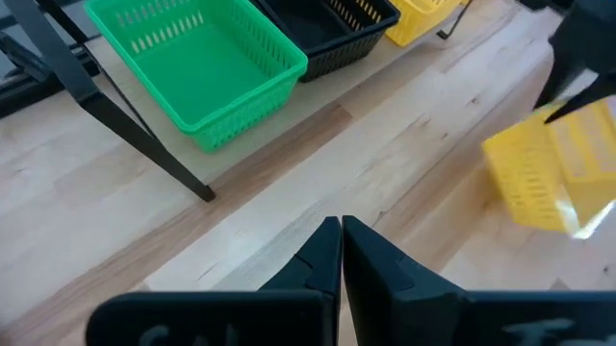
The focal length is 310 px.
In this image, which is closer: the point at (446,131) or the point at (528,200)?
point at (528,200)

Depth order question: does the point at (60,217) come after the point at (568,241) going away from the camera? True or false?
false

Q: distance between the point at (528,200) and the point at (10,228)? [centimeters] Round it. Digits only.
48

depth check: the point at (10,228) vs the point at (89,135), which is farther
point at (89,135)

